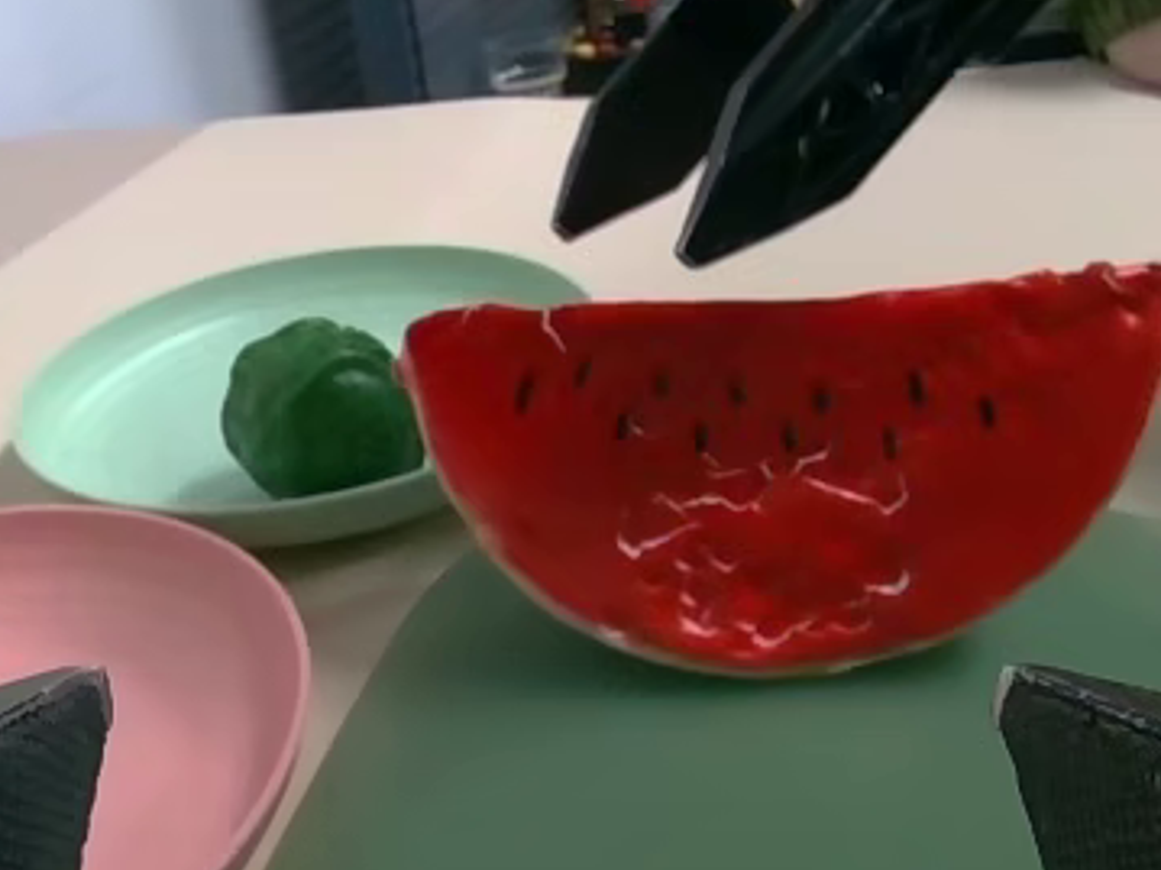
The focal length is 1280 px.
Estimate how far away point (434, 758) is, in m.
0.280
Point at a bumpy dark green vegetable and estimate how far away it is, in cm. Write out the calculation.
Pixel: (318, 418)
Endpoints: (289, 323), (337, 491)
Size in pixels = √((337 - 289)² + (491 - 323)²) = 175 px
Physical size ≈ 5.0 cm
Distance from the camera = focal length × physical size / size in pixels = 1280 × 5.0 / 175 = 36.6 cm
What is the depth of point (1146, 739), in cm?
8.0
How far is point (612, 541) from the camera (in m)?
0.280
